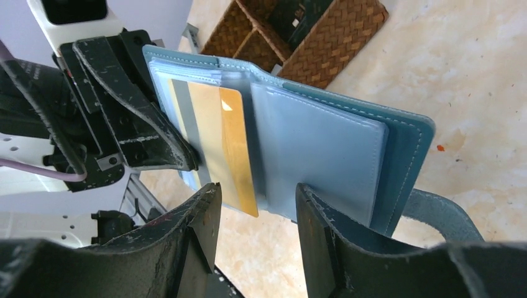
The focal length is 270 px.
is it lined up with the gold credit card at x=230, y=146 within 12 millimetres or not
=> no
How much do the fingers need to go left or right to get in line with the holder at x=323, y=139? Roughly is fine.
=> 30 millimetres to the right
Give the along-axis distance from the fingertip plane to the gold credit card at x=230, y=146. Roughly is fine.
=> ~14 millimetres
What's the range from the camera to the holder at x=323, y=139? Roughly is fine.
=> ~117 millimetres
